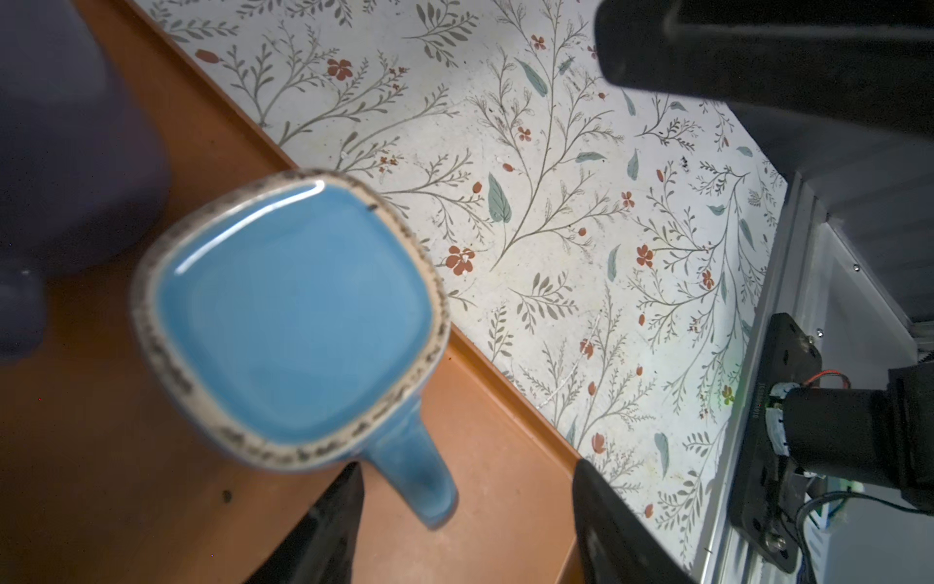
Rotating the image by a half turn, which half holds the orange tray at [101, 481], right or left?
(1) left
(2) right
2
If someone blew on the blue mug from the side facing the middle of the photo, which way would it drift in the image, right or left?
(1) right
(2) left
2
